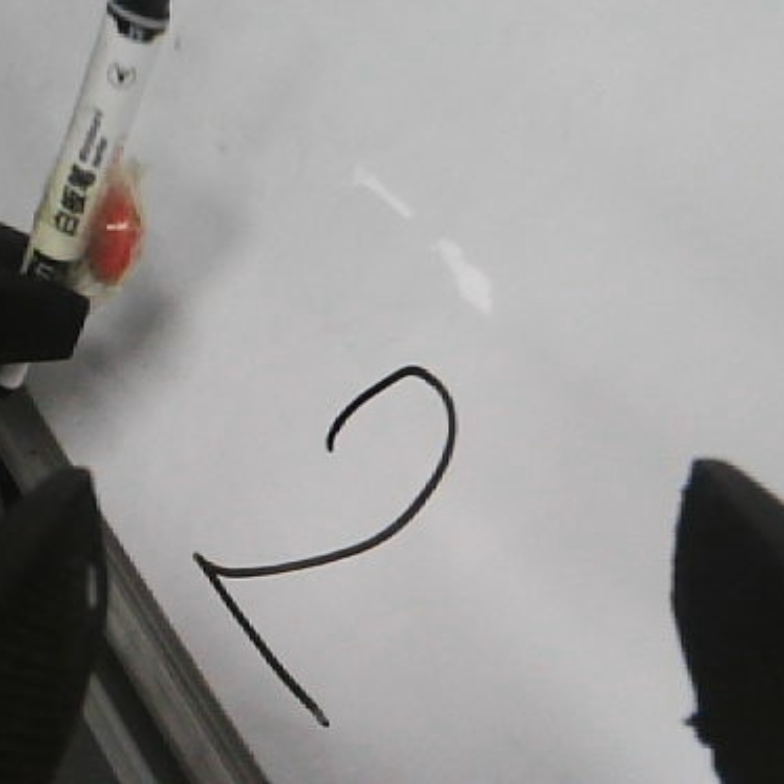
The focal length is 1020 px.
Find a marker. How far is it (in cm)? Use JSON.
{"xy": [133, 28], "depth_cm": 24.5}
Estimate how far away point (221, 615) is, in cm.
31.4
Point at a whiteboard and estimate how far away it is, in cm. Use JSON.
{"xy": [617, 103], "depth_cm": 28.3}
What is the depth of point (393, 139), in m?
0.321
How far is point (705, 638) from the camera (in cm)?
10.6
